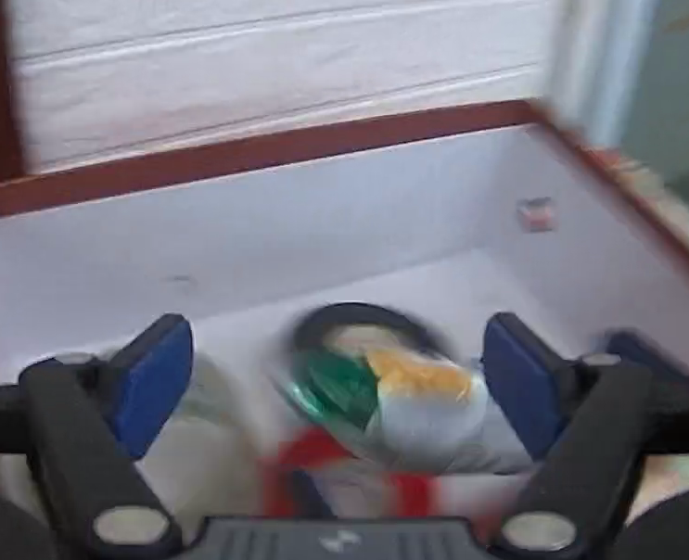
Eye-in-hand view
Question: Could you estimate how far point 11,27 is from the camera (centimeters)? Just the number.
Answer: 35

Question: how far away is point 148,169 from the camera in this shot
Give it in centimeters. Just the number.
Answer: 28

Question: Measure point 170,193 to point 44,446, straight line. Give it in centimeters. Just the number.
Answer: 23

